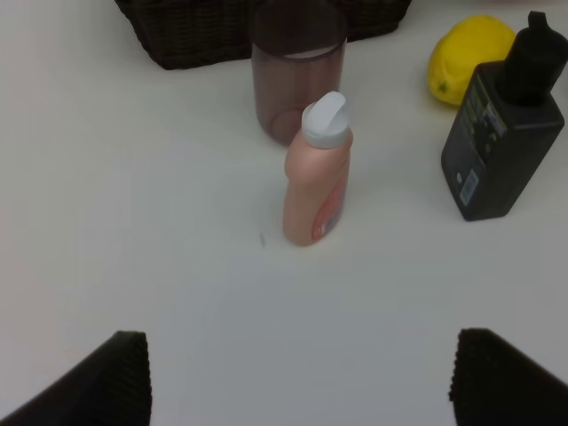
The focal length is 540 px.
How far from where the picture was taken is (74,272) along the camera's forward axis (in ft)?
1.107

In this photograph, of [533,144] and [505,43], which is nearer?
[533,144]

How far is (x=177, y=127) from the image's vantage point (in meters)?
0.405

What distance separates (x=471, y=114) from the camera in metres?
0.330

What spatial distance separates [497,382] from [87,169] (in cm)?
33.9

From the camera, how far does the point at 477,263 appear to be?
350 mm

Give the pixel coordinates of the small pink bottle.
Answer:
(315, 177)

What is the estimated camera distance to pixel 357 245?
0.354m

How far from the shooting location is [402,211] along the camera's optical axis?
370 millimetres

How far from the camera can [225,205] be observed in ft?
1.208

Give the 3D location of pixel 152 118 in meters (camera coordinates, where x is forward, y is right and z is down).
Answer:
(0.409, -0.098, -0.069)

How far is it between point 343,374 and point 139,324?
122mm

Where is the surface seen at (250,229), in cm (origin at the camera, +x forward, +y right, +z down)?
(35.8, -2.1, 1.3)

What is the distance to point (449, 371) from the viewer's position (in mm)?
310

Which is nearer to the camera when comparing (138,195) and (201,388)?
(201,388)

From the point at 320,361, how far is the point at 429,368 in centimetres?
6.2

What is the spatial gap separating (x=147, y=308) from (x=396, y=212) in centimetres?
17.4
